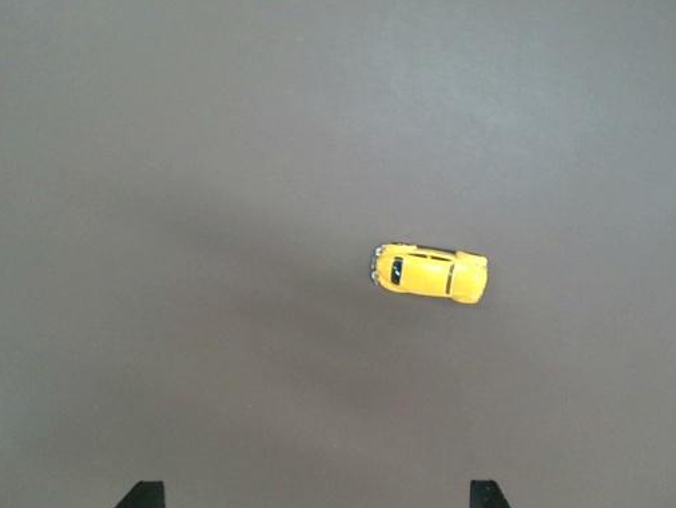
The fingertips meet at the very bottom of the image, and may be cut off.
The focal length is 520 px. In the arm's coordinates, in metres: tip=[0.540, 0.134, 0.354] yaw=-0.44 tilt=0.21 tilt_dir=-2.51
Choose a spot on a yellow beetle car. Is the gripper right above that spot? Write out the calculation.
Yellow beetle car: pixel (405, 268)
Going straight down, the gripper lands at: (375, 263)
Gap right in the picture ≈ 0.028 m
Gap up in the picture ≈ -0.001 m
Picture right, in the arm's axes = (cos(yaw), sin(yaw)) = (cos(-0.44), sin(-0.44)) = (0.905, -0.426)
Picture up, in the arm's axes = (-sin(yaw), cos(yaw)) = (0.426, 0.905)
Move = gap right · picture right + gap up · picture up = 0.028 · (0.905, -0.426) + (-0.001) · (0.426, 0.905) = (0.025, -0.013) m
Goal = tip + move = (0.540, 0.134) + (0.025, -0.013) = (0.565, 0.121) m
Length of the move = √(0.025² + (-0.013)²) = 0.028 m
Lined up (within 0.02 m)? 0.028 ≥ 0.02, so no
